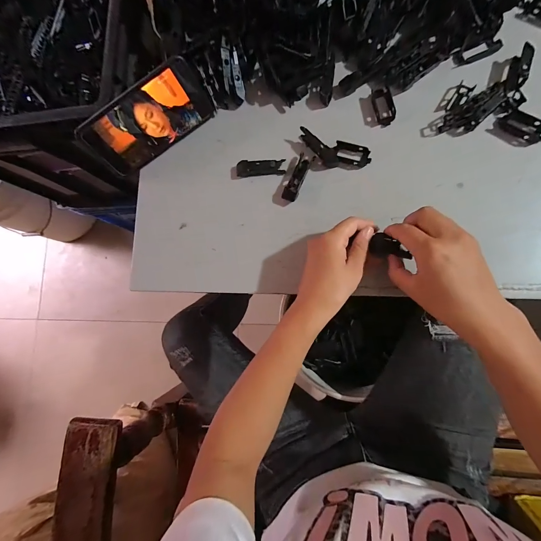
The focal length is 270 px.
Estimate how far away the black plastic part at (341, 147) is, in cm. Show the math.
Edge pixels: (299, 137), (371, 160)
Physical size parallel to the image plane ~ 9.7 cm
Size in pixels = sqrt((371 - 299)**2 + (160 - 137)**2) = 76 px
Depth = focal length * physical size / size in pixels = 270 * 9.7 / 76 = 34.5 cm
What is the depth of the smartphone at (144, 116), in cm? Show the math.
Edge pixels: (88, 152), (196, 73)
Physical size parallel to the image plane ~ 18.0 cm
Size in pixels = sqrt((196 - 88)**2 + (152 - 73)**2) = 134 px
Depth = focal length * physical size / size in pixels = 270 * 18.0 / 134 = 36.3 cm
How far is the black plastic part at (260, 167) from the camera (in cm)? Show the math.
Edge pixels: (235, 172), (285, 170)
Physical size parallel to the image plane ~ 6.7 cm
Size in pixels = sqrt((285 - 235)**2 + (172 - 170)**2) = 50 px
Depth = focal length * physical size / size in pixels = 270 * 6.7 / 50 = 36.2 cm
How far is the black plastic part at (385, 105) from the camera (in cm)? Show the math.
Edge pixels: (378, 88), (388, 125)
Physical size parallel to the image plane ~ 5.0 cm
Size in pixels = sqrt((388 - 378)**2 + (125 - 88)**2) = 38 px
Depth = focal length * physical size / size in pixels = 270 * 5.0 / 38 = 35.5 cm
